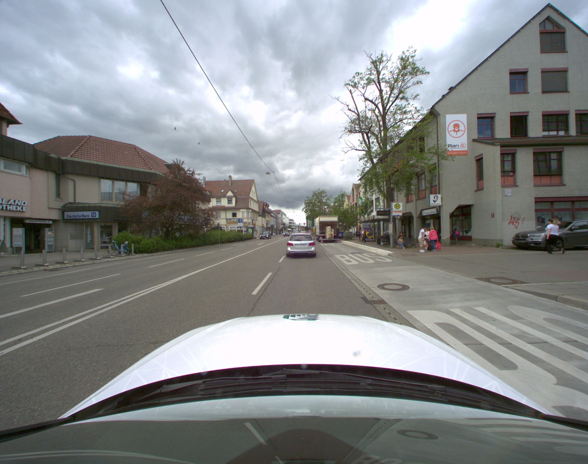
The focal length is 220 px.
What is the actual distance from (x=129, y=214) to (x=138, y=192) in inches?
237

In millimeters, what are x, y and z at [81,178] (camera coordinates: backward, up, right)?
(-20265, 4733, -19967)

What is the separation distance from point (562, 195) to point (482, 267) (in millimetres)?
13384

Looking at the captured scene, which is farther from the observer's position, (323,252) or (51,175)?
(51,175)

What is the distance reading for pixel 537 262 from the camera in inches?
318

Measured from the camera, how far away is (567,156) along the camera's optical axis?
47.4ft

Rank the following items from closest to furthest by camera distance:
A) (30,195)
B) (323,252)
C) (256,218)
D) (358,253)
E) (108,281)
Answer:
(108,281), (358,253), (323,252), (30,195), (256,218)

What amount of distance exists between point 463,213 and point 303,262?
14793 millimetres

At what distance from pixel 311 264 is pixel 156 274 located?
6263 millimetres

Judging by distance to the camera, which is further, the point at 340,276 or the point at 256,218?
the point at 256,218

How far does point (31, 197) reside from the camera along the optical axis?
16902 mm

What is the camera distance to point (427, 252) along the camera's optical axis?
13.0m

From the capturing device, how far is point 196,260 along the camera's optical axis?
1225 centimetres

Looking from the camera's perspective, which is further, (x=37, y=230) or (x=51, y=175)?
(x=37, y=230)

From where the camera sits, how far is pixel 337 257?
1290cm

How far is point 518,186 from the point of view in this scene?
14.5 m

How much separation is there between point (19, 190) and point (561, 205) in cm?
3846

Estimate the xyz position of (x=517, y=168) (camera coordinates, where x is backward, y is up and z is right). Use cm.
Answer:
(-1462, 411, 1459)

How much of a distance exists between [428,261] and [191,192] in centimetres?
1939

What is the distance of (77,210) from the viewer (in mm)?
19360

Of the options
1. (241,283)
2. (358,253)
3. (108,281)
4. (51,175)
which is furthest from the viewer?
(51,175)

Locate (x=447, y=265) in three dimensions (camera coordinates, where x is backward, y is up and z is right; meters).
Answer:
(-8.41, -1.31, 5.71)

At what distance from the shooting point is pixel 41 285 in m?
6.97
